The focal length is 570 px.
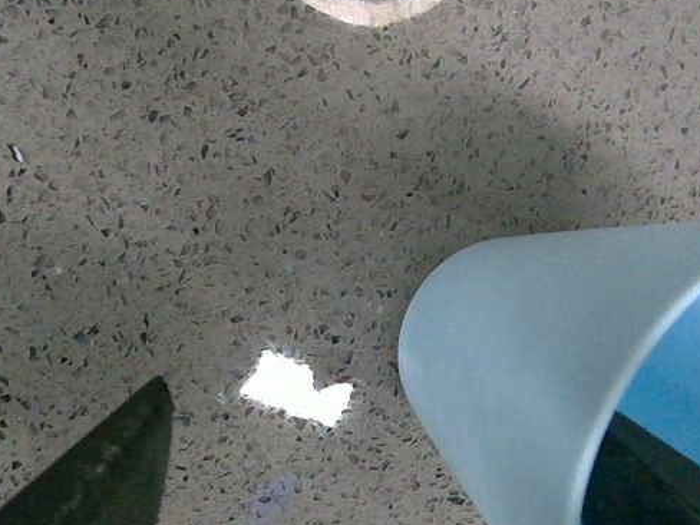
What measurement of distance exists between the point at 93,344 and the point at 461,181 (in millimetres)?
98

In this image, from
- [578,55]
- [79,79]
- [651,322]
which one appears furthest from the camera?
[578,55]

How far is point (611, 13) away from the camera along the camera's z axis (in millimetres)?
158

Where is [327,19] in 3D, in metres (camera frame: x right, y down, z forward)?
(-0.005, -0.056, 0.136)

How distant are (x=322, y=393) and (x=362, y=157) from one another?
5.9 centimetres

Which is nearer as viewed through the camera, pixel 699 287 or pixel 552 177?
pixel 699 287

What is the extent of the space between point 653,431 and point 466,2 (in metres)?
0.111

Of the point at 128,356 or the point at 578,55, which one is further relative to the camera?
the point at 578,55

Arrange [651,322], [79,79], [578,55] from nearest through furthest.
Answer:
[651,322]
[79,79]
[578,55]

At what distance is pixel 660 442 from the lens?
0.085m

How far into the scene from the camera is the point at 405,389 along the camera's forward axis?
147 mm

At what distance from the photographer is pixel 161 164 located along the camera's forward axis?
12.7 cm

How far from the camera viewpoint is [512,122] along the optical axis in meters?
0.152

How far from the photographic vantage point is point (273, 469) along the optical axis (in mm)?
141

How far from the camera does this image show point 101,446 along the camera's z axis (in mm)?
76

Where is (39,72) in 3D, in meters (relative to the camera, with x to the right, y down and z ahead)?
(-0.065, -0.040, 0.118)

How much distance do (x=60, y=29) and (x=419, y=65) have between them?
0.081 metres

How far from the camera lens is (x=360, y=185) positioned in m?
0.141

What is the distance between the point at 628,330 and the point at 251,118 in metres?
0.093

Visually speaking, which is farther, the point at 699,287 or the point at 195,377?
the point at 195,377

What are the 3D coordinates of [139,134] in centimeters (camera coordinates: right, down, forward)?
(-4.6, -2.8, 12.5)

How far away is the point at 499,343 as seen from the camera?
9.4 centimetres

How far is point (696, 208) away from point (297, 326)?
12.1 centimetres
